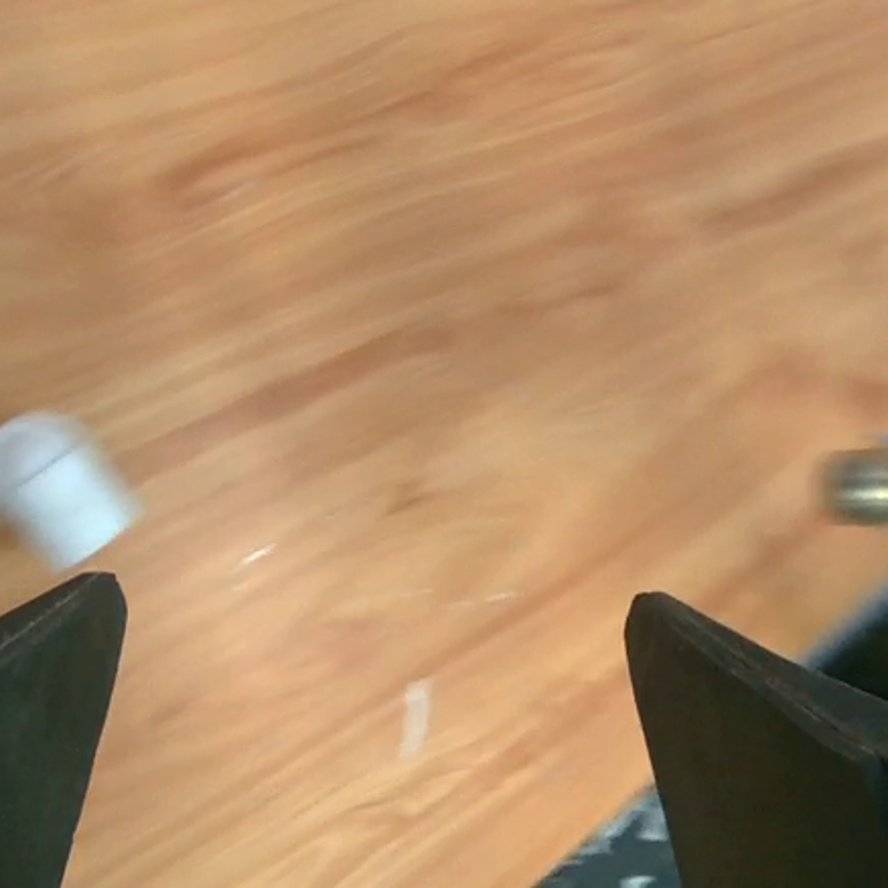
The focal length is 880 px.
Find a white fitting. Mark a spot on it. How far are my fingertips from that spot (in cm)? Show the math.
Where the fingertips would meet: pixel (370, 604), depth ≈ 14.9 cm
White fitting: pixel (45, 481), depth ≈ 27.6 cm
Ahead = object depth - fingertip depth = 27.6 - 14.9 = 12.7 cm
Right of the fingertips ≈ -10.3 cm
Down from the fingertips ≈ -2.3 cm
Straight-line distance = √(ahead² + right² + down²) = √(12.7² + (-10.3)² + (-2.3)²) = 16.5 cm
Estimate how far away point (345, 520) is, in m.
0.385
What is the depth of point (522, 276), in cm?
43.3
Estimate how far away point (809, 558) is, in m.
0.529
